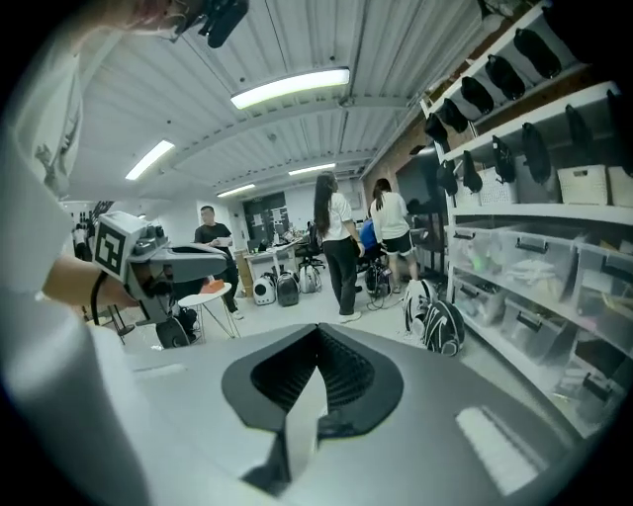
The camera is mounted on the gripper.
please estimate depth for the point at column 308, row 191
Close to 14.1 feet.

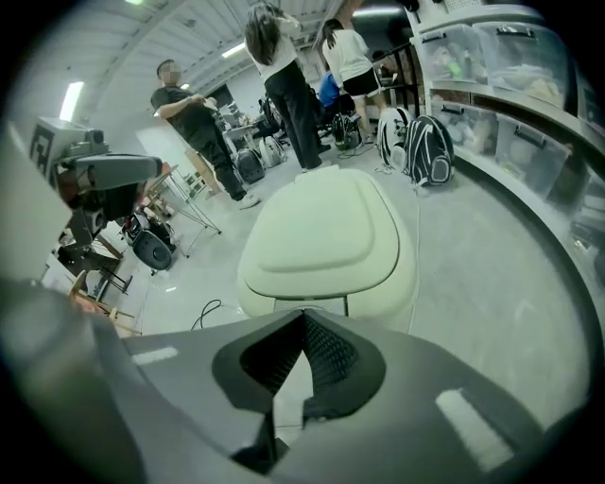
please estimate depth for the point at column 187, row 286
Close to 3.1 feet.

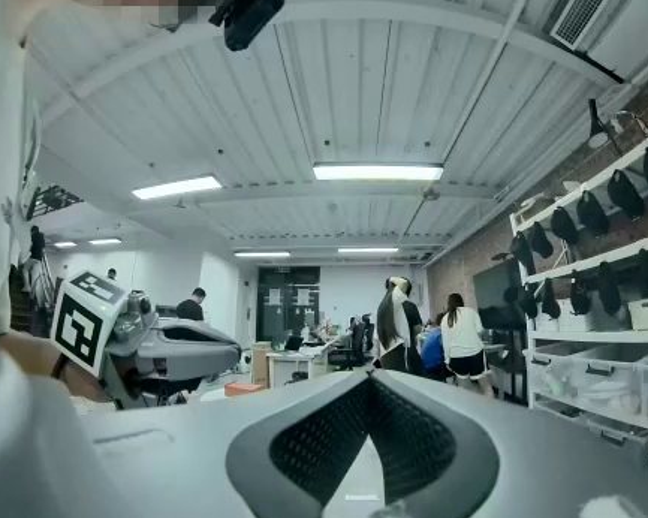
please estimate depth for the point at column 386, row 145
Close to 6.8 feet.

